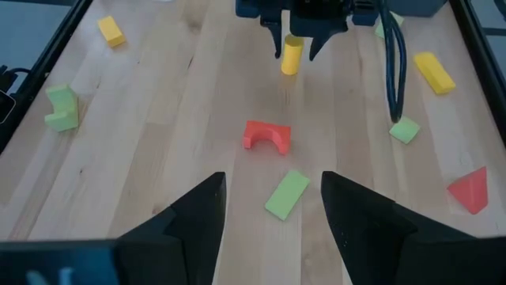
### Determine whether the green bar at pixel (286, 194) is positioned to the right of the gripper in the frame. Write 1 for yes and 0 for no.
1

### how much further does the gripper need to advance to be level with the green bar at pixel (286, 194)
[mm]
The axial distance from the jaws to the green bar at pixel (286, 194) is 186 millimetres.

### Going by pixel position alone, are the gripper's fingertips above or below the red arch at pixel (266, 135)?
The gripper's fingertips appear below the red arch at pixel (266, 135) in the camera image.

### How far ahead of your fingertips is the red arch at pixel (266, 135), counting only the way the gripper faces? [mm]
For the fingertips to be even with the red arch at pixel (266, 135), the arm must advance 244 millimetres.

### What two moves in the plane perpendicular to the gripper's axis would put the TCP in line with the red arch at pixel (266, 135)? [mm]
To center the red arch at pixel (266, 135) on the tool axis, the gripper moves 9 millimetres right and 63 millimetres down.

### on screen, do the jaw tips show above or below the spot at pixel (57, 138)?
In the 2D image, the jaw tips are below the spot at pixel (57, 138).

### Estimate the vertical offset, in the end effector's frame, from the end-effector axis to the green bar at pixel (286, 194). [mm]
The up/down offset of the green bar at pixel (286, 194) from the tool axis, in the tool frame, is 121 millimetres down.

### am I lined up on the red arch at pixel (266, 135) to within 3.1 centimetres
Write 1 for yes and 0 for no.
0

